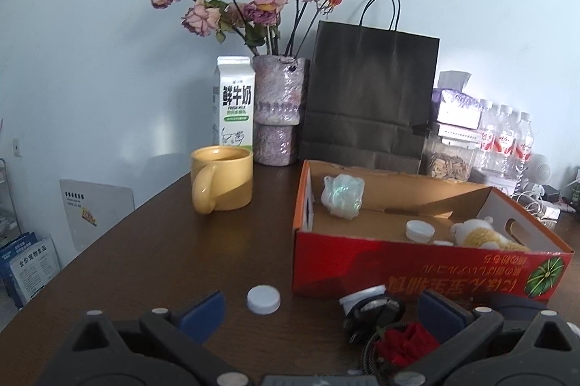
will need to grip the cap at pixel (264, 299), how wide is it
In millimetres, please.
I'd estimate 30 millimetres.
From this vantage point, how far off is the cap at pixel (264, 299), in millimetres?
I'd say 259 millimetres.
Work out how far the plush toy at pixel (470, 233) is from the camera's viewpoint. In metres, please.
The plush toy at pixel (470, 233) sits about 0.332 metres away.
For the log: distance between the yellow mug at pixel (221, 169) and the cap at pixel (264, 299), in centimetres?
Somewhere around 21.3 centimetres.
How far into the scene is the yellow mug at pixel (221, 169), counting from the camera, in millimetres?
About 396 millimetres from the camera.
